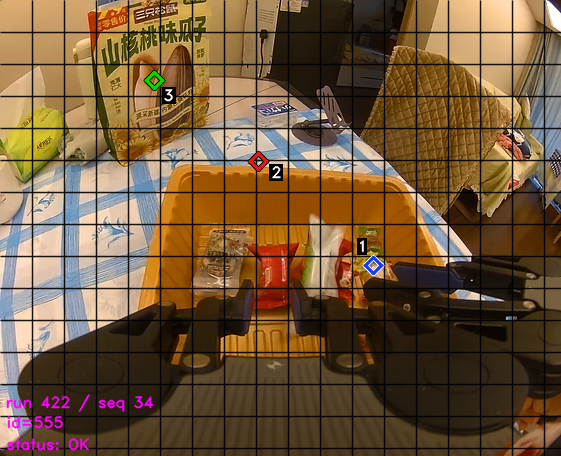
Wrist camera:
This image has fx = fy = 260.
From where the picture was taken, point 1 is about 0.17 m away.
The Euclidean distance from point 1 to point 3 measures 0.36 m.
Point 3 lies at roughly 0.31 m from the camera.
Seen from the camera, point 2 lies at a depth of 0.39 m.
